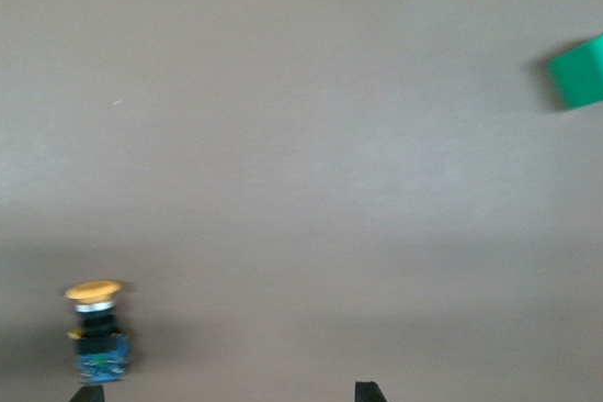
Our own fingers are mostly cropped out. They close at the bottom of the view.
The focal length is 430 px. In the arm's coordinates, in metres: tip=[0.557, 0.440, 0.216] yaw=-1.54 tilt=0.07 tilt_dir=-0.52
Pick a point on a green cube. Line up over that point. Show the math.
Green cube: at (579, 70)
Spot straight below the gripper: (235, 289)
Offset right in the image ≈ 0.290 m
Offset up in the image ≈ 0.181 m
Image right, in the arm's axes = (cos(yaw), sin(yaw)) = (cos(-1.54), sin(-1.54)) = (0.031, -1.000)
Image up, in the arm's axes = (-sin(yaw), cos(yaw)) = (1.000, 0.031)
Move = offset right × image right + offset up × image up = 0.290 × (0.031, -1.000) + 0.181 × (1.000, 0.031) = (0.190, -0.284) m
Target = tip + move = (0.557, 0.440) + (0.190, -0.284) = (0.747, 0.156) m
Distance to move = √(0.190² + (-0.284)²) = 0.342 m
Lined up before the move (within 0.02 m)? 0.342 ≥ 0.02, so no
